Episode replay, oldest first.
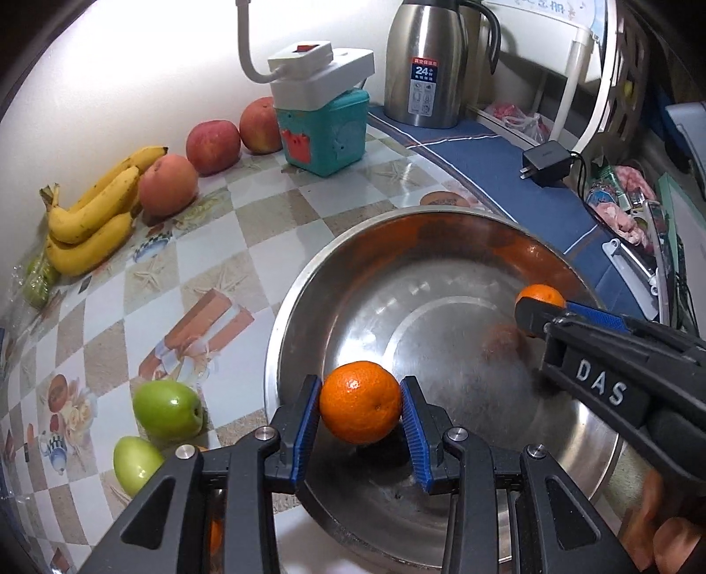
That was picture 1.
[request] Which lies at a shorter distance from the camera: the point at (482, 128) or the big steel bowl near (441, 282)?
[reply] big steel bowl near (441, 282)
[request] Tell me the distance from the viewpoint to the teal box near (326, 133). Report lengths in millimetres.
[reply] 212
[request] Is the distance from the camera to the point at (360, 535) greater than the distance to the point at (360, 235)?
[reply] no
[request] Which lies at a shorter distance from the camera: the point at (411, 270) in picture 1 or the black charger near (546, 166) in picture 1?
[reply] point at (411, 270) in picture 1
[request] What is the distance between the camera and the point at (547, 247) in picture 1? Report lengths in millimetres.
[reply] 167
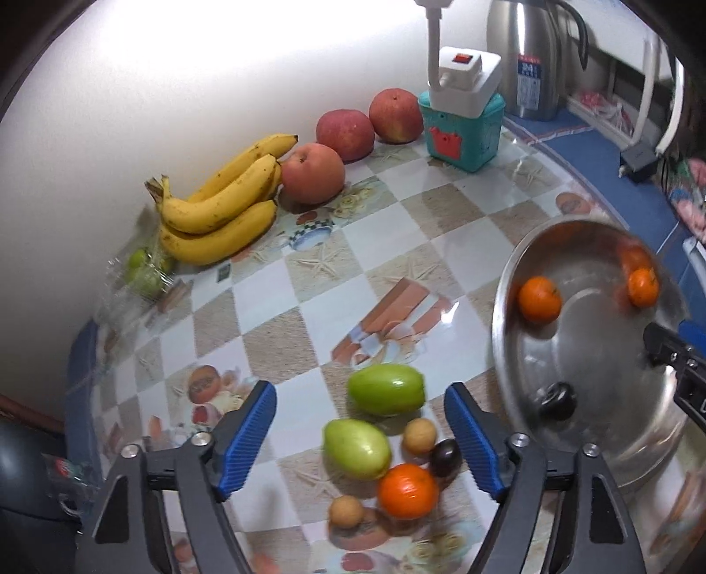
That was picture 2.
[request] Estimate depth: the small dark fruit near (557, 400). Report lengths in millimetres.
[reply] 142
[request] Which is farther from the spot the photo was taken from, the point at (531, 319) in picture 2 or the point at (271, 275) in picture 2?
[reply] point at (271, 275) in picture 2
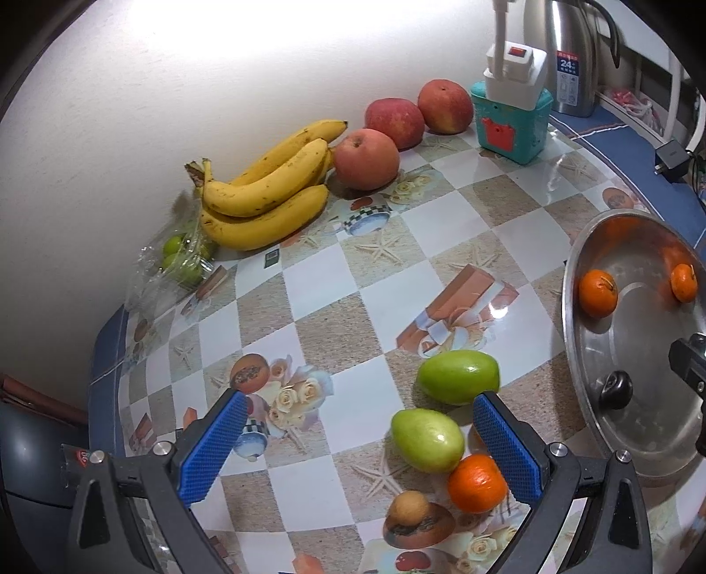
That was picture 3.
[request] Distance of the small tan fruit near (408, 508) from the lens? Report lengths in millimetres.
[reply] 137
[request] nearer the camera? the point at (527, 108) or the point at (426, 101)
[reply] point at (527, 108)
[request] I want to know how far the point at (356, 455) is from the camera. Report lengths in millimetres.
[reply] 185
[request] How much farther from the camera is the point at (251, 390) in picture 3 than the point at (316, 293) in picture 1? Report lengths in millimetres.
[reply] 83
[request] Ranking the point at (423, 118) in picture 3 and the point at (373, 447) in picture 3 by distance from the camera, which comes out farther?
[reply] point at (423, 118) in picture 3
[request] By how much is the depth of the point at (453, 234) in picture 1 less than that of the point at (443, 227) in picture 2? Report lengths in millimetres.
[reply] 51
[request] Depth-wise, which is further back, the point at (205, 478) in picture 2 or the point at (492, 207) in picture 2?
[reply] point at (492, 207) in picture 2
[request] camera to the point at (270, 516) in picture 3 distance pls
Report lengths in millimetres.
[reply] 181
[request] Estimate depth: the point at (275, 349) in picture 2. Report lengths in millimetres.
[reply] 235
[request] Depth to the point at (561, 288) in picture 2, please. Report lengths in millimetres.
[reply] 188
